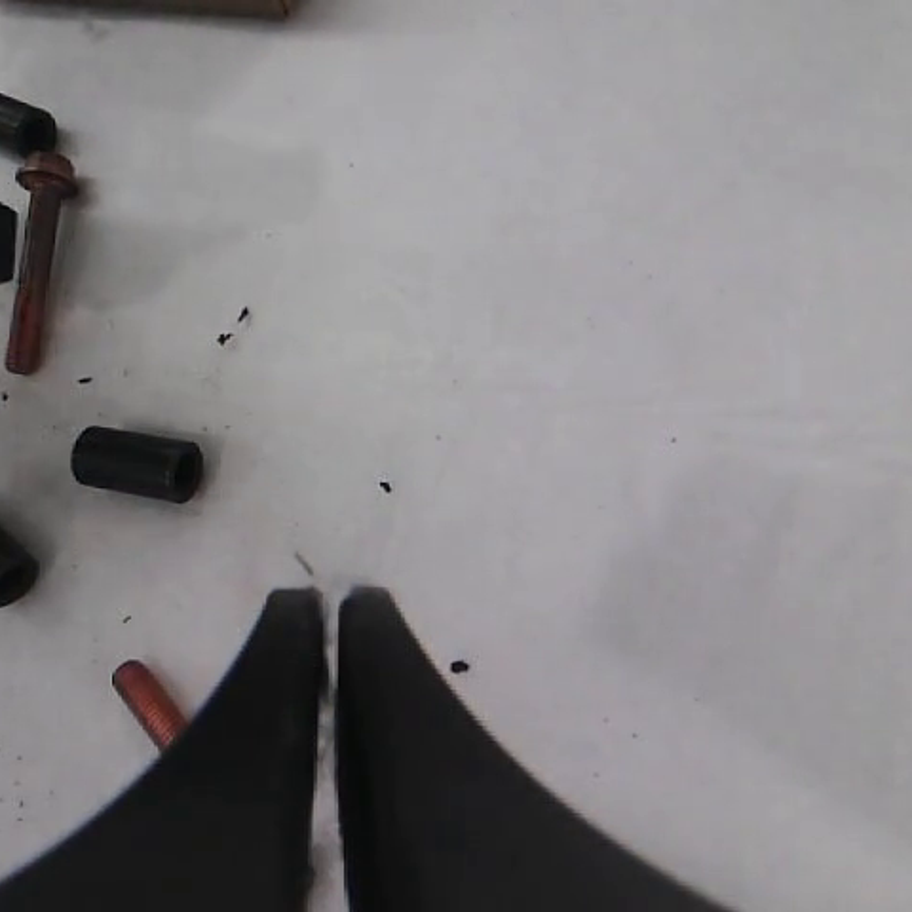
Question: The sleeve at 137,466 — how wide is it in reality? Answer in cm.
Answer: Close to 1.8 centimeters.

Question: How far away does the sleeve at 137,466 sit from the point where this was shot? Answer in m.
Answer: It's about 0.265 meters away.

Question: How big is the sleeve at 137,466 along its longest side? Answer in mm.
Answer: That's around 39 millimeters.

